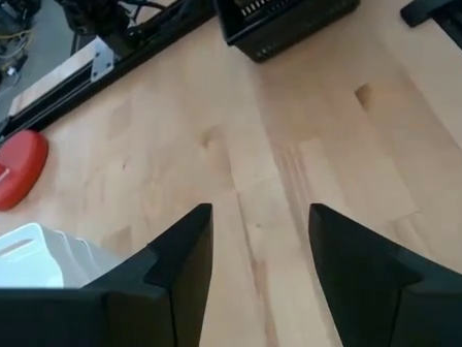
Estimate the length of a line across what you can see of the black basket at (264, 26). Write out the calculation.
Physical span ≈ 13.8 cm
Edges: (220, 25), (348, 12)
Span in pixels = √((348 − 220)² + (25 − 12)²) = 129 px
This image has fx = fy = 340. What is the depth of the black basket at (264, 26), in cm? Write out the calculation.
Distance from the camera = focal length × physical span ÷ span in pixels = 340 × 13.8 ÷ 129 = 36.4 cm
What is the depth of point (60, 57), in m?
3.197
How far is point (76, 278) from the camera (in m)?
0.254
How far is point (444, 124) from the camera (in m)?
0.258
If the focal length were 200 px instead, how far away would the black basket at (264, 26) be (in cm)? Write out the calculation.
Distance from the camera = focal length × physical span ÷ span in pixels = 200 × 13.8 ÷ 129 = 21.4 cm
